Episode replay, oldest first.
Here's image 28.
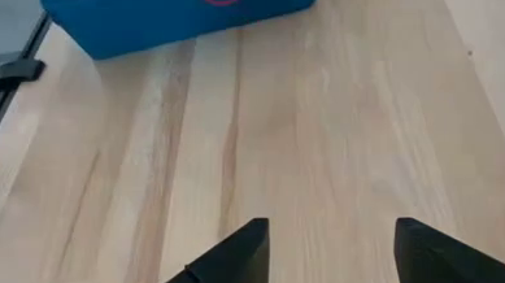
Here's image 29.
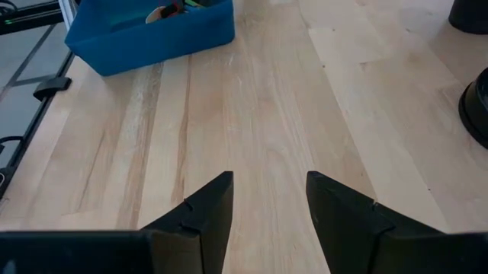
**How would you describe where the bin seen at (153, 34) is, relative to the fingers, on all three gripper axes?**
The displacement from the fingertips to the bin seen at (153, 34) in the end-effector frame is 14.3 cm left, 7.2 cm up and 28.7 cm forward.

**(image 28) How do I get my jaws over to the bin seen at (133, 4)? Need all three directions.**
The hand-frame displacement from the fingertips to the bin seen at (133, 4) is 14.9 cm left, 5.6 cm up and 29.6 cm forward.

